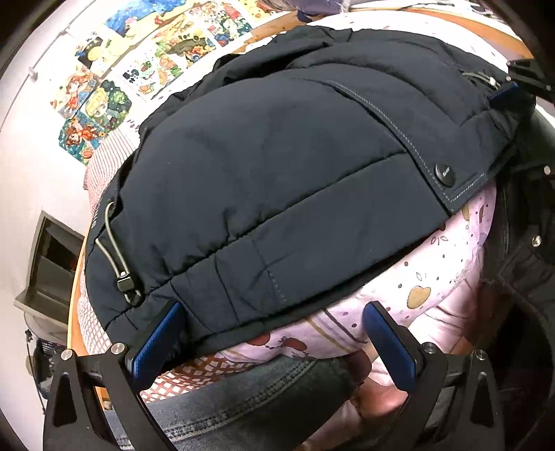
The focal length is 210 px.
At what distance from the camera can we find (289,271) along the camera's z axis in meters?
0.09

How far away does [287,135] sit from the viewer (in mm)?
95

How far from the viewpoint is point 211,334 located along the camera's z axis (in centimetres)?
10.4

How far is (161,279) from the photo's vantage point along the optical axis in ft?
0.35

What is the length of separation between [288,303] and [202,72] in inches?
54.34

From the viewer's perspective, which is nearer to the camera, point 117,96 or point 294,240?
point 294,240

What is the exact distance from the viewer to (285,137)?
9.5cm

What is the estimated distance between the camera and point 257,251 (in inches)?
3.72

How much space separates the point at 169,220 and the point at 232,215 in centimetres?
3.6

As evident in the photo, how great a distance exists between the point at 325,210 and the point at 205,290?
0.223ft

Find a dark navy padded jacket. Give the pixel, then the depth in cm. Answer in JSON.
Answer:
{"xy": [278, 167], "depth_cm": 9.4}

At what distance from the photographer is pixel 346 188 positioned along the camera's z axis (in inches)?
3.51

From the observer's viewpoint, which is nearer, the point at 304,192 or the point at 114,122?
the point at 304,192

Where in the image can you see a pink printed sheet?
(434, 278)

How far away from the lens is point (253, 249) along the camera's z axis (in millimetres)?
95

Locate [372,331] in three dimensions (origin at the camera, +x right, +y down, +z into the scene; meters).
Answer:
(0.049, 0.045, 0.092)

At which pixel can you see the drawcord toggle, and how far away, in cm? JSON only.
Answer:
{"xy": [127, 281], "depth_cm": 10.3}

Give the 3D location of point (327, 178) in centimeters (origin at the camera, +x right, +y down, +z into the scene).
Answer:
(2.4, -2.8, 9.1)

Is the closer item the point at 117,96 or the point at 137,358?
the point at 137,358
